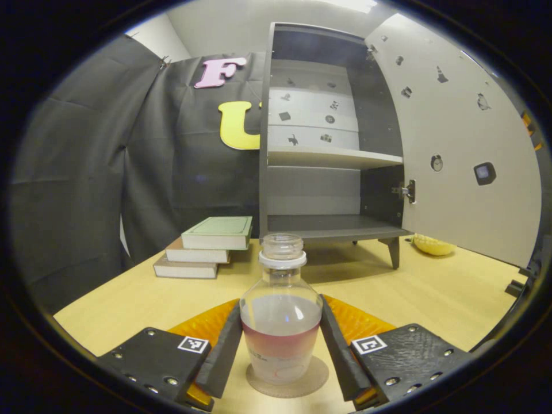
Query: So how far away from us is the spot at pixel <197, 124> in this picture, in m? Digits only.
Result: 0.781
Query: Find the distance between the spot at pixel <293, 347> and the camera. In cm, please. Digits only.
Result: 9.6
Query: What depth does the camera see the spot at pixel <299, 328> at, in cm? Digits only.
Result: 9.6
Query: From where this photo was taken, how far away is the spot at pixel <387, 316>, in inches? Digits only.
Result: 9.5
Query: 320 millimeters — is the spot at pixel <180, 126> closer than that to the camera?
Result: No
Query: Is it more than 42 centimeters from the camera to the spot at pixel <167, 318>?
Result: No
